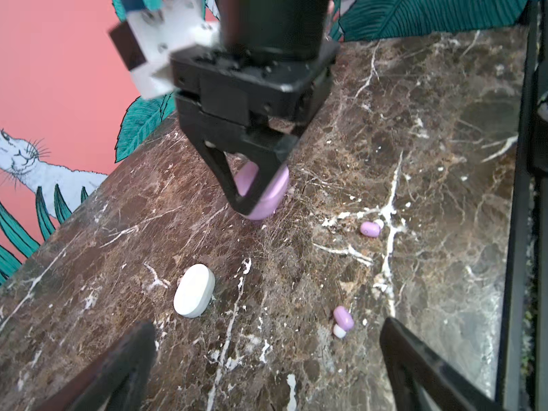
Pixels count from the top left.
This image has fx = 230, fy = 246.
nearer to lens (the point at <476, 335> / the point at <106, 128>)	The point at <476, 335>
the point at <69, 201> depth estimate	52.2 centimetres
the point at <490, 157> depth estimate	29.7 centimetres
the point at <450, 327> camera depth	22.1 centimetres
